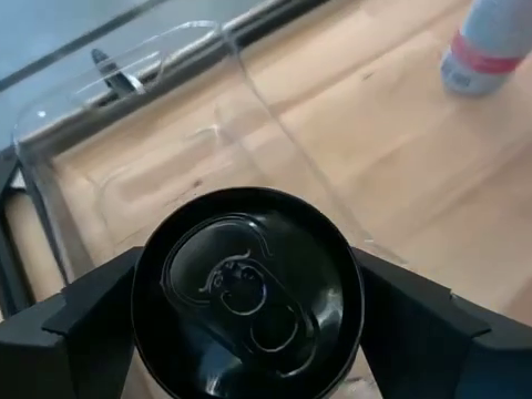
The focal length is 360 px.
How far forward is the silvery soda can at pixel (505, 28), measured from the fingertips along where the gripper points? Roughly is fine. Say it as you would aloud.
Answer: One hundred ninety-seven millimetres
How do I reposition the tool tip sideways and up or down so it's aimed at the silvery soda can at pixel (505, 28)? Roughly is fine. Say it as you would aloud.
Answer: Two hundred five millimetres to the right, eighty-seven millimetres up
